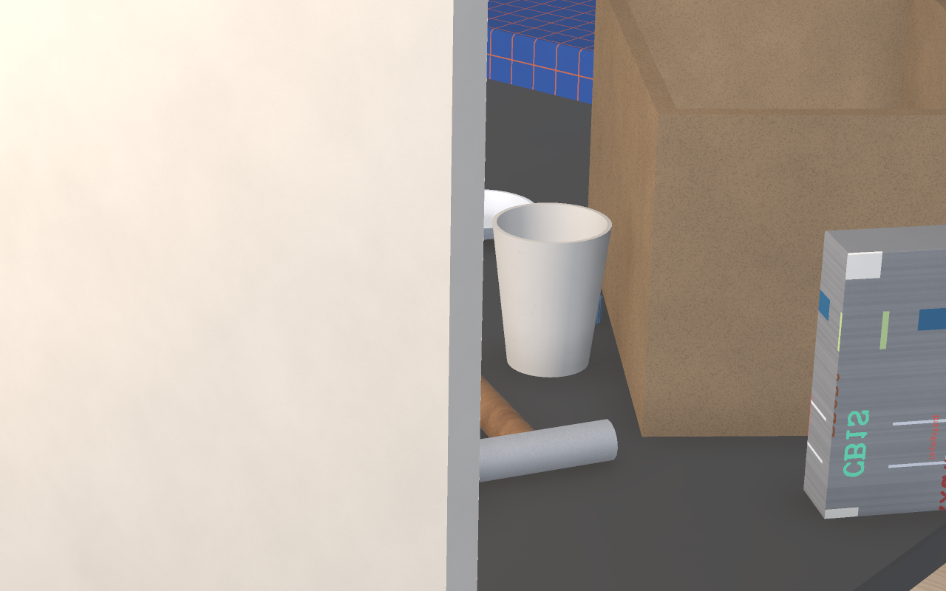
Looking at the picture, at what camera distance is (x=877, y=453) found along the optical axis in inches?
49.96

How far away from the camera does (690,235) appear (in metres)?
1.332

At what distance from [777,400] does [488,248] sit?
390 mm

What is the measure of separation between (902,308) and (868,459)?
9.9cm

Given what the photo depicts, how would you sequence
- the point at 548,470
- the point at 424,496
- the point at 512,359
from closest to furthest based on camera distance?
the point at 424,496, the point at 548,470, the point at 512,359

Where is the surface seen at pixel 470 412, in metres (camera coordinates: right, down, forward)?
(-0.001, 0.047, 0.848)

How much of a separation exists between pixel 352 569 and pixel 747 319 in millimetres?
518

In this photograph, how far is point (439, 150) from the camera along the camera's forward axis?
31.48 inches

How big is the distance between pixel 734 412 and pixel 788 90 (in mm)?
395

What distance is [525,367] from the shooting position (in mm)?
1472

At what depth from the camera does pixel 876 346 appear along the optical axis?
124.1 centimetres

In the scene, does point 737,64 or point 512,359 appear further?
point 737,64

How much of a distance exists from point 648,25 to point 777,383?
396mm

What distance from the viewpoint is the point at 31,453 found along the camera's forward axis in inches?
40.71

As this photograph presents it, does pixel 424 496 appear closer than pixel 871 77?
Yes

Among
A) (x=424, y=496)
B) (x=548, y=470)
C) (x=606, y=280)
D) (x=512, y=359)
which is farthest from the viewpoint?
(x=606, y=280)

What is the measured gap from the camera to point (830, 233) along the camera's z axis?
1245 mm

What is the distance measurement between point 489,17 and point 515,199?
3.078ft

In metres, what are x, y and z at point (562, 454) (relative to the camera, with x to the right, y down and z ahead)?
(0.056, 0.100, 1.323)

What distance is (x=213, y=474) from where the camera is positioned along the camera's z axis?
945 millimetres

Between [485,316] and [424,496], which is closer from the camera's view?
[424,496]

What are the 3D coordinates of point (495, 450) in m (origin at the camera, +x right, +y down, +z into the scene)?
(0.014, 0.096, 1.308)

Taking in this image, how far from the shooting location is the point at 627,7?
1552mm
